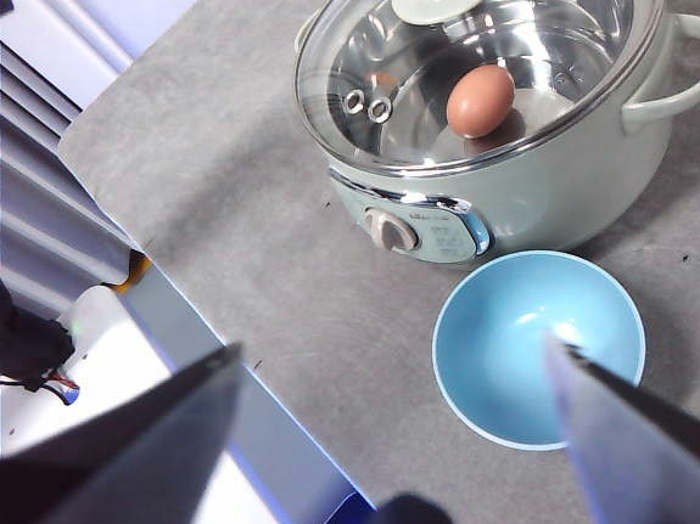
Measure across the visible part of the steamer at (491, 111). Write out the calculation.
Actual span ≈ 23.2 cm
Endpoints: (301, 111), (682, 111)
Span in pixels = 682 - 301 = 381 px
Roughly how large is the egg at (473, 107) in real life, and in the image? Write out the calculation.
Actual span ≈ 5.5 cm
Endpoints: (453, 128), (508, 73)
Span in pixels = sqrt((508 - 453)^2 + (128 - 73)^2) = 78 px
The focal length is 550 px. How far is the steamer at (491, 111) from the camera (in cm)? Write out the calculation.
Distance = focal length * actual span / span in pixels = 550 * 23.2 / 381 = 33.5 cm
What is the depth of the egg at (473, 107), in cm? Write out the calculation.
Distance = focal length * actual span / span in pixels = 550 * 5.5 / 78 = 38.8 cm
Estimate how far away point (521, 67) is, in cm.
44.2
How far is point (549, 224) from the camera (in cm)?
34.0
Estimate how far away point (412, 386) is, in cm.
39.3
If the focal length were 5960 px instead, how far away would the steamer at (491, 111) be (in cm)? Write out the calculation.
Distance = focal length * actual span / span in pixels = 5960 * 23.2 / 381 = 362.9 cm
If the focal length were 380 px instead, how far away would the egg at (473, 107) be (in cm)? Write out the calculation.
Distance = focal length * actual span / span in pixels = 380 * 5.5 / 78 = 26.8 cm
